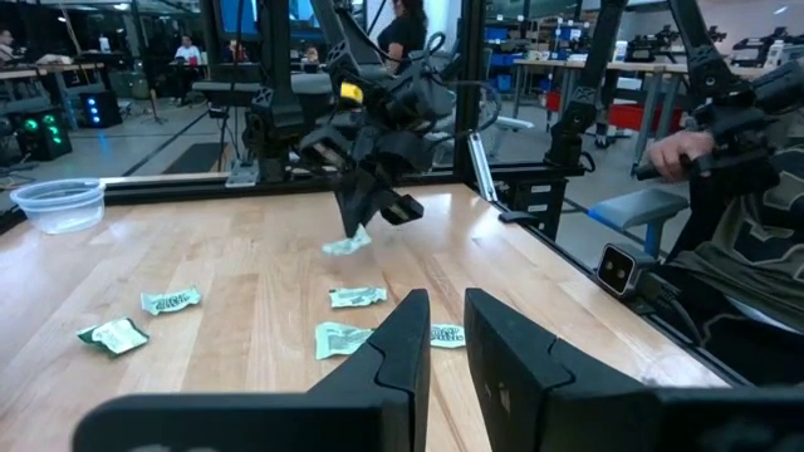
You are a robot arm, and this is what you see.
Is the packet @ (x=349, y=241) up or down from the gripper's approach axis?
down

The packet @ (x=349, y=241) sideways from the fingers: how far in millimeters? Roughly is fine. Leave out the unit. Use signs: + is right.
-83

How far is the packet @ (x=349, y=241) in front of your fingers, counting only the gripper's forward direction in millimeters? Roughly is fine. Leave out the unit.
391

